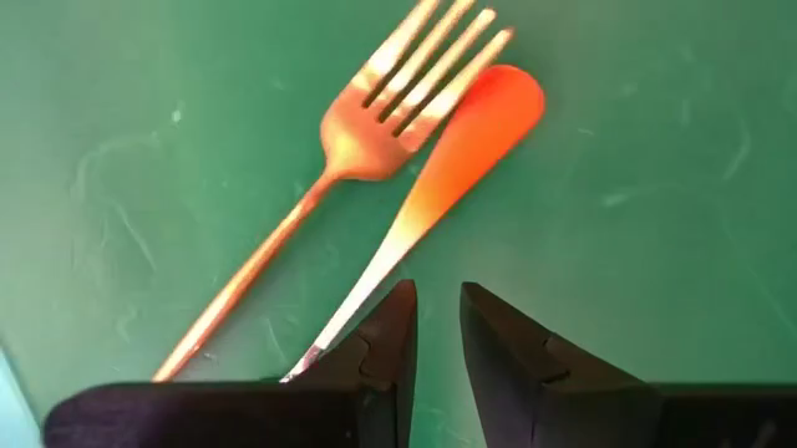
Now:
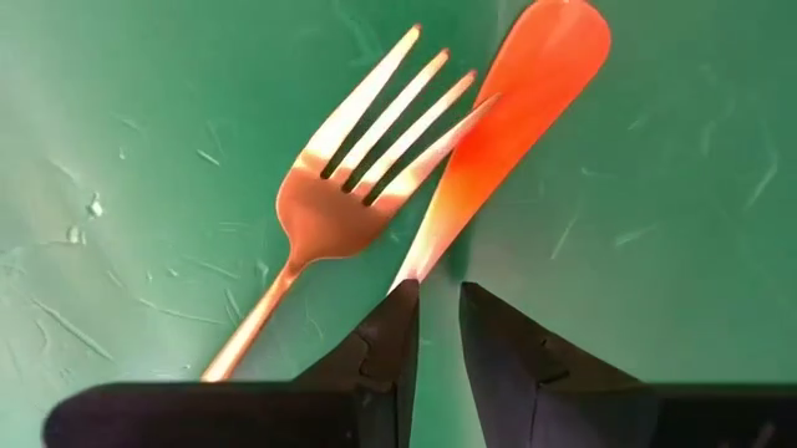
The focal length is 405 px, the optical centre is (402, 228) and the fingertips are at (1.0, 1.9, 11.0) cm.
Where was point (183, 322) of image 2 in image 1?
[220, 234]
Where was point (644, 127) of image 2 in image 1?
[632, 93]
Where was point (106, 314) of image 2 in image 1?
[160, 218]
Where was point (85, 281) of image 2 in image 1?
[151, 183]
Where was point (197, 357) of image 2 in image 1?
[222, 272]
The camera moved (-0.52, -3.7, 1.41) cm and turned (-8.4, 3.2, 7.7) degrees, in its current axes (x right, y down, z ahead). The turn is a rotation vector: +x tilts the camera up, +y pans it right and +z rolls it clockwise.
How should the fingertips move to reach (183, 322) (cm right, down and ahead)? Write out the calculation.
Match in image 1: (220, 234)
Lens distortion: small
With the camera's turn undone = (220, 234) rotated by (8.4, -3.2, -7.7) degrees = (190, 201)
Disparity in y = 201 - 322 = -121 px
Pixels from centre = 201 - 228 = -27 px
Depth = (focal length * move down - pixels from centre * move ahead) / disparity = (405 * (-3.7) - (-27) * 1.41) / (-121) = (-1498.5 - (-38.07)) / (-121) = -1460.43 / (-121) = 12.1 cm
Right of the camera = (x - centre x) * depth / focal length = (183 - 402) * 12.1 / 405 = -6.5 cm
Down from the camera = (y - centre y) * depth / focal length = (322 - 228) * 12.1 / 405 = 2.8 cm
Offset = (right, down, depth) - fingertips = (-6.5, 2.8, 12.1) - (1.0, 1.9, 11.0) = (-7.5, 0.9, 1.1) cm
Would the fingertips close on that exact spot? no
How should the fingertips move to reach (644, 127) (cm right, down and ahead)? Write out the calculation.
Match in image 1: (632, 93)
Lens distortion: small
With the camera's turn undone = (632, 93) rotated by (8.4, -3.2, -7.7) degrees = (593, -2)
Disparity in y = -2 - 127 = -129 px
Pixels from centre = -2 - 228 = -230 px
Depth = (focal length * move down - pixels from centre * move ahead) / disparity = (405 * (-3.7) - (-230) * 1.41) / (-129) = (-1498.5 - (-324.3)) / (-129) = -1174.2 / (-129) = 9.1 cm
Right of the camera = (x - centre x) * depth / focal length = (644 - 402) * 9.1 / 405 = 5.4 cm
Down from the camera = (y - centre y) * depth / focal length = (127 - 228) * 9.1 / 405 = -2.3 cm
Offset = (right, down, depth) - fingertips = (5.4, -2.3, 9.1) - (1.0, 1.9, 11.0) = (4.4, -4.2, -1.9) cm
Would the fingertips close on that exact spot? no
